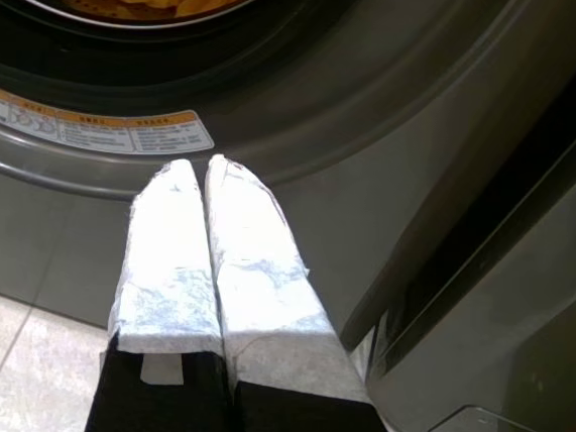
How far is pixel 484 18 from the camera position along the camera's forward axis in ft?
1.279

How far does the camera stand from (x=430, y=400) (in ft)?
2.438

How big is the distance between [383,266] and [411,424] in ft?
0.941

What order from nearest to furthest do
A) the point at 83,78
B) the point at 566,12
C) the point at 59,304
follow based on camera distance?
the point at 566,12, the point at 83,78, the point at 59,304

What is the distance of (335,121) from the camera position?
1.564 feet

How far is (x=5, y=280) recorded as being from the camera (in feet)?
2.428

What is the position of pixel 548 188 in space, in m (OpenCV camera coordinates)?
(0.180, -0.020, 0.513)

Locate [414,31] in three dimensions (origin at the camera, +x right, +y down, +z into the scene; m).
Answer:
(0.074, -0.114, 0.425)

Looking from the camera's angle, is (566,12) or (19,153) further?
(19,153)

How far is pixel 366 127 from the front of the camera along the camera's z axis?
45.4 centimetres

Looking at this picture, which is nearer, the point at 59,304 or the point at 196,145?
the point at 196,145

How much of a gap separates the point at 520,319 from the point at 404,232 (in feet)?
0.433

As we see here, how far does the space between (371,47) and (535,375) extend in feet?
1.241

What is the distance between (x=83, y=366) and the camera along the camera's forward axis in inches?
30.10

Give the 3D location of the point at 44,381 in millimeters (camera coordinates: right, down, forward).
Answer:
(-290, 199, 743)

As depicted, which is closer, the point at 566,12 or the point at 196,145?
the point at 566,12

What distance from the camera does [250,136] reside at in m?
0.516

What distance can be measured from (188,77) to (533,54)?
22.6 centimetres

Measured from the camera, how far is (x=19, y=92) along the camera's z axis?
0.526m

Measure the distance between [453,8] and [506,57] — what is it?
42 millimetres

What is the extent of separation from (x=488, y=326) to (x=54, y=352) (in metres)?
0.482

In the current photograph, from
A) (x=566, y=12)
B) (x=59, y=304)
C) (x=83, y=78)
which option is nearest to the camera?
(x=566, y=12)

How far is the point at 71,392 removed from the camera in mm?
746
